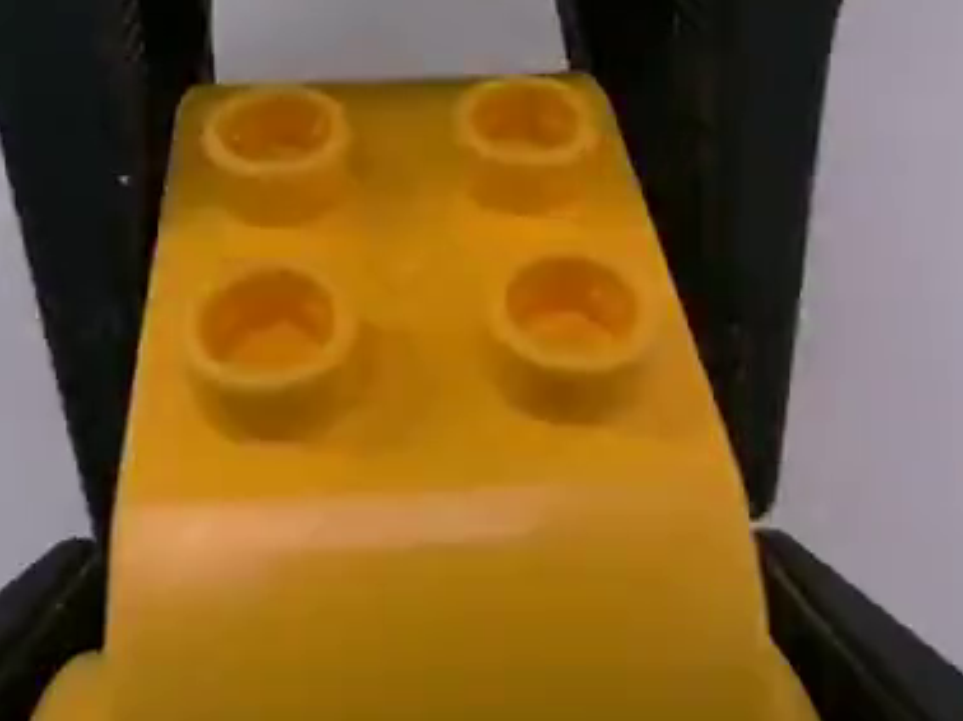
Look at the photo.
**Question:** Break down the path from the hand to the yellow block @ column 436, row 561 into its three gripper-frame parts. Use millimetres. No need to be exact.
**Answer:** The fingertips need to go 0 millimeters right, 31 millimeters up and 27 millimeters back.

